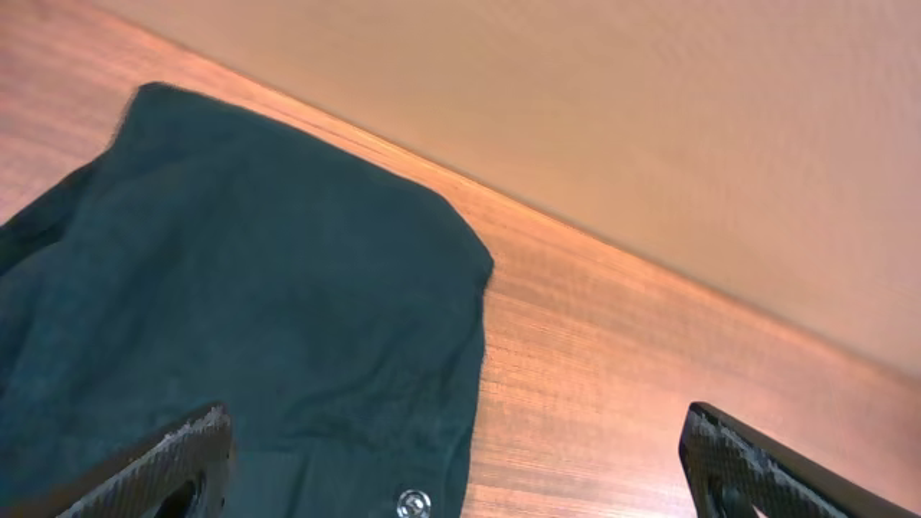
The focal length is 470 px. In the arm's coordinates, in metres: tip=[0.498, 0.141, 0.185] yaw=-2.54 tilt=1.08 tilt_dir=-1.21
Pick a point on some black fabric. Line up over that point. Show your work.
Black fabric: at (241, 272)
Spot straight below the gripper: (311, 502)
Offset right in the picture ≈ -0.058 m
Offset up in the picture ≈ 0.106 m
Picture right, in the arm's axes = (cos(yaw), sin(yaw)) = (cos(-2.54), sin(-2.54)) = (-0.824, -0.566)
Picture up, in the arm's axes = (-sin(yaw), cos(yaw)) = (0.566, -0.824)
Move = offset right × picture right + offset up × picture up = -0.058 × (-0.824, -0.566) + 0.106 × (0.566, -0.824) = (0.108, -0.055) m
Target = tip + move = (0.498, 0.141) + (0.108, -0.055) = (0.606, 0.086) m
Length of the move = √(0.108² + (-0.055)²) = 0.121 m
Lined up before the move (within 0.02 m)? 0.121 ≥ 0.02, so no
